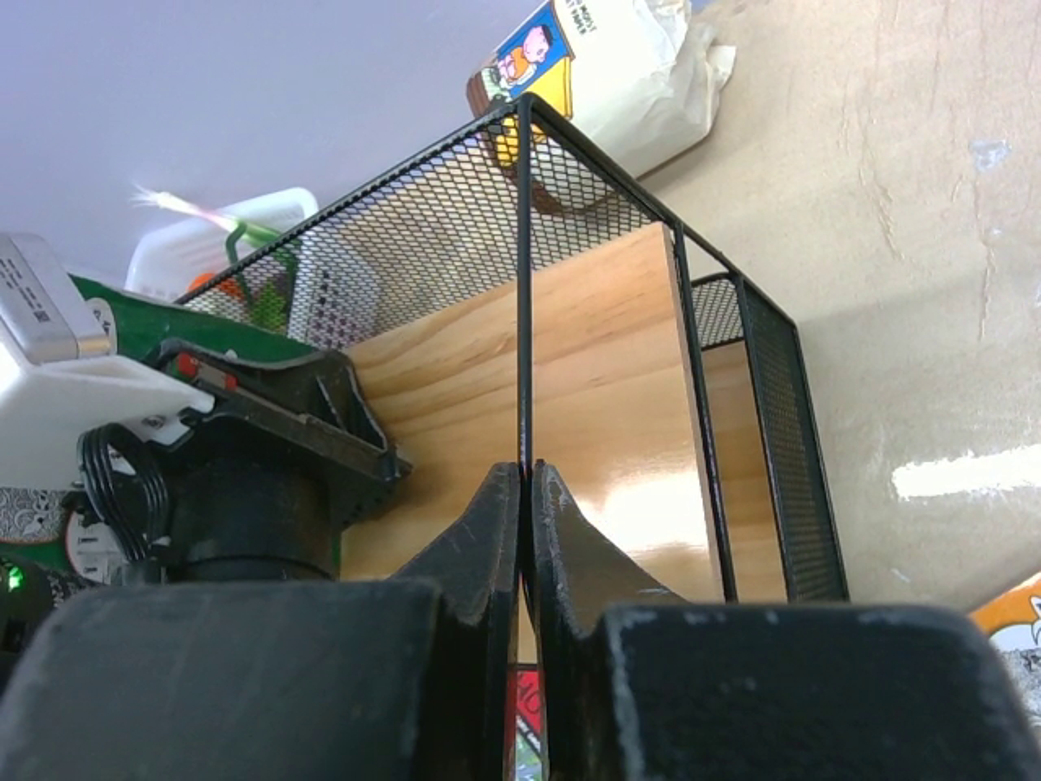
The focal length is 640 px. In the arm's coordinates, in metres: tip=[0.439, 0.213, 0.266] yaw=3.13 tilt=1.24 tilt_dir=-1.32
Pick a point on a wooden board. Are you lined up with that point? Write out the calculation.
Wooden board: pixel (439, 375)
Where the gripper would land, going straight down: (672, 505)
Offset right in the image ≈ -0.106 m
Offset up in the image ≈ 0.065 m
Image right, in the arm's axes = (cos(yaw), sin(yaw)) = (cos(3.13), sin(3.13)) = (-1.000, 0.012)
Image up, in the arm's axes = (-sin(yaw), cos(yaw)) = (-0.012, -1.000)
Move = offset right × image right + offset up × image up = -0.106 × (-1.000, 0.012) + 0.065 × (-0.012, -1.000) = (0.105, -0.066) m
Goal = tip + move = (0.439, 0.213) + (0.105, -0.066) = (0.544, 0.147) m
Distance to move = √(0.105² + (-0.066)²) = 0.124 m
Lined up (within 0.02 m)? 0.124 ≥ 0.02, so no
